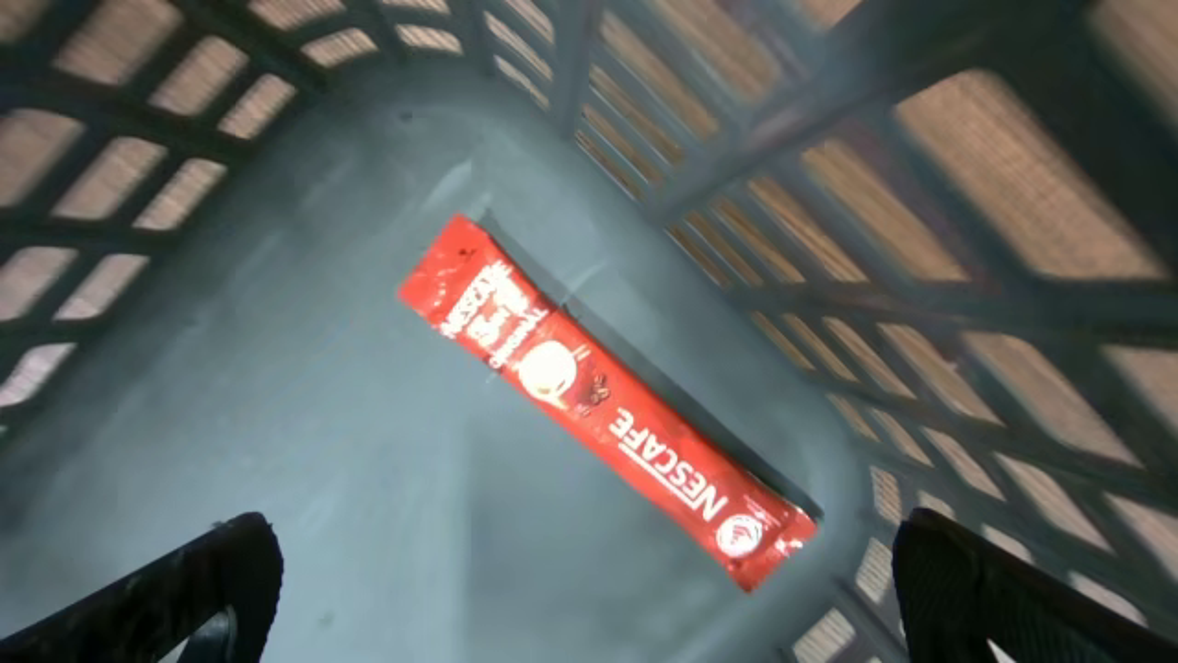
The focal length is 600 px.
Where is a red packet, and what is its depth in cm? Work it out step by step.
Location: (468, 288)
Edges: (427, 252), (782, 559)
Apparent span = sqrt((782 - 427)^2 + (559 - 252)^2) = 469 px
True span: about 15.2 cm
Depth = focal length * true span / apparent span = 600 * 15.2 / 469 = 19.4 cm
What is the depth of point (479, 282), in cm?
18.6
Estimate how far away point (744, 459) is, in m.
0.200
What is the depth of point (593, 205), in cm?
18.8
